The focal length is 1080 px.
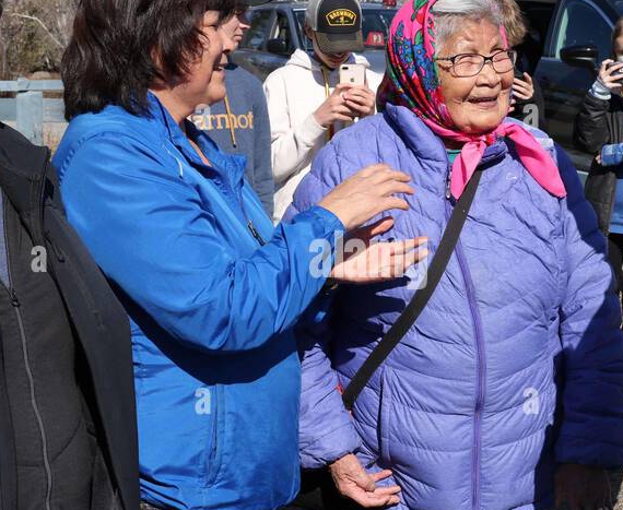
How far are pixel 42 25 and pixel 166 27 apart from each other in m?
31.6

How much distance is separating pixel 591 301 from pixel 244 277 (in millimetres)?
977

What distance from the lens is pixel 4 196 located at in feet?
6.42

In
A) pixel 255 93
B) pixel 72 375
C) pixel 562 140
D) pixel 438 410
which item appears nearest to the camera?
pixel 72 375

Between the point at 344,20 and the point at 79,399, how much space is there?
359 centimetres

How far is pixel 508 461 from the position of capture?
99.0 inches

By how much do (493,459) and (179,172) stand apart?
1.00 metres

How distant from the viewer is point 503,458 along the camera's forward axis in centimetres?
251

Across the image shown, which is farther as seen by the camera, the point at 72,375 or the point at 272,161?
the point at 272,161

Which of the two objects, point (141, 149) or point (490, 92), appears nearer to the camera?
point (141, 149)

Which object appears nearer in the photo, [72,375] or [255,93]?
[72,375]

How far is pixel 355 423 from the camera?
8.56 feet

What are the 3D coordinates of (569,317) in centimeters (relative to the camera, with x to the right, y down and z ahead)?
(64, 15, 265)

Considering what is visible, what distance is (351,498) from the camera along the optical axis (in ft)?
8.36

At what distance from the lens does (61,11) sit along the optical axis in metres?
31.2

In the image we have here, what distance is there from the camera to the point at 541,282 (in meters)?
2.54

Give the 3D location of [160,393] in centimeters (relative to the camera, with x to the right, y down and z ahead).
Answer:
(-30, 28, 217)

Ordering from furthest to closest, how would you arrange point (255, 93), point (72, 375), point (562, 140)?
1. point (562, 140)
2. point (255, 93)
3. point (72, 375)

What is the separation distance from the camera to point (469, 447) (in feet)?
8.16

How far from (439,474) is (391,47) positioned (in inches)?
40.1

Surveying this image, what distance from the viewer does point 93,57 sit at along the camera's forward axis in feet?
7.40

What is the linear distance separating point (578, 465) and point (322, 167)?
0.96 m

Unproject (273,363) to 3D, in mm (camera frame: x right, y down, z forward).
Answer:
(-79, 231, 2297)
